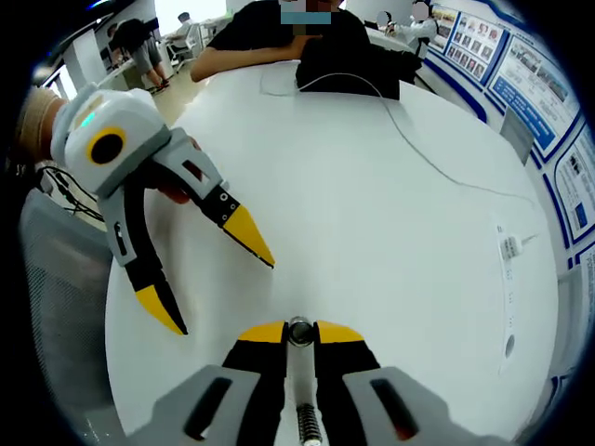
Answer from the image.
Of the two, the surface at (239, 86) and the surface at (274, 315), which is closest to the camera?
The surface at (274, 315).
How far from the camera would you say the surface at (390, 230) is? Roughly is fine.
Depth: 20 centimetres.
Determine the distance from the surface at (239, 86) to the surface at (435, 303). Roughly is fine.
Somewhere around 49 centimetres.
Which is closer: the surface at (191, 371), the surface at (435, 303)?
the surface at (191, 371)
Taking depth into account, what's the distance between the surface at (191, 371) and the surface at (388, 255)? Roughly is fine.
My estimate is 23 centimetres.
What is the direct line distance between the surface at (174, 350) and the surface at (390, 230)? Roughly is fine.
Approximately 26 centimetres.
